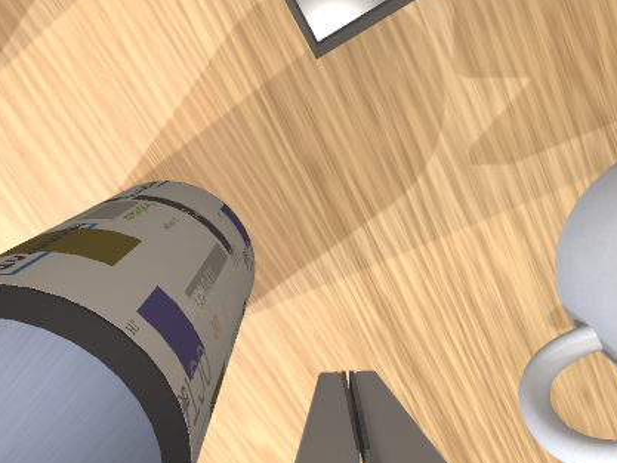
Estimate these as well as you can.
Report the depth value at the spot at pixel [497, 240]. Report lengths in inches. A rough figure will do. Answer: ~8in
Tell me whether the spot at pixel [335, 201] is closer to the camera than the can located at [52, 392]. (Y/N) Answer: N
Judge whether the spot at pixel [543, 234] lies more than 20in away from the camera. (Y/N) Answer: N
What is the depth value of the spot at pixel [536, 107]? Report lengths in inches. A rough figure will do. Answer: ~8in
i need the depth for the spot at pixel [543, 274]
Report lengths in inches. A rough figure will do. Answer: ~8in
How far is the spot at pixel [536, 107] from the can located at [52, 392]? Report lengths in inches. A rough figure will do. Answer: ~7in
